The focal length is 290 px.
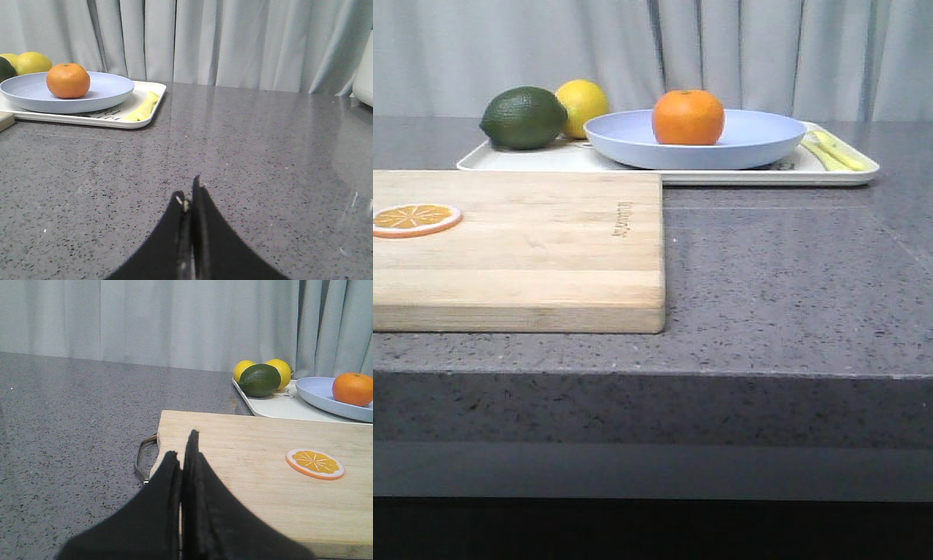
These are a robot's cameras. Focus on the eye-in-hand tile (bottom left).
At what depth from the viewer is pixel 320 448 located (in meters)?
0.348

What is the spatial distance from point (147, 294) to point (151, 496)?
0.708 meters

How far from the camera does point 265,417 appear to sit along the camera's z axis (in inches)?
17.02

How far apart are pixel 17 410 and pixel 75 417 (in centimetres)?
8.9

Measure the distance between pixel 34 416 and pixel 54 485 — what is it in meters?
0.182

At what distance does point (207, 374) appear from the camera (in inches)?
29.02

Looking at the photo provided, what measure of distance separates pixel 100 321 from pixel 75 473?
1.758ft

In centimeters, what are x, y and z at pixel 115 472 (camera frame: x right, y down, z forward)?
(-7.2, 6.5, 28.8)

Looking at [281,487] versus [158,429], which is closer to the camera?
[281,487]

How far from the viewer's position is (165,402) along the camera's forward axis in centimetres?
50.5

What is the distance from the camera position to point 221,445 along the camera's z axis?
1.085 feet

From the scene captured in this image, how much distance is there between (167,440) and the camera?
33.2 cm

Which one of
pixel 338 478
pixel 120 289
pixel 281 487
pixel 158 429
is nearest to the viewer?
pixel 281 487

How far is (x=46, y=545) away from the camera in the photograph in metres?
0.199

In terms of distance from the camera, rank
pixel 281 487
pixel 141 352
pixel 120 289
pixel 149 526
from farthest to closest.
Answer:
pixel 141 352, pixel 120 289, pixel 281 487, pixel 149 526

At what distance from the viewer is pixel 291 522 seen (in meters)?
0.222

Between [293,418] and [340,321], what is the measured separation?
442 mm

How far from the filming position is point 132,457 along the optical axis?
318mm

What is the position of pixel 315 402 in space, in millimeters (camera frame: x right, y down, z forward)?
(232, -8, 519)

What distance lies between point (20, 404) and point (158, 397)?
0.726ft

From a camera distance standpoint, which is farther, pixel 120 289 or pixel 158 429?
pixel 120 289

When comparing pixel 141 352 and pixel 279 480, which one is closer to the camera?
pixel 279 480

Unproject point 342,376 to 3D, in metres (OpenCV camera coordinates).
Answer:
(0.300, -0.060, 0.557)
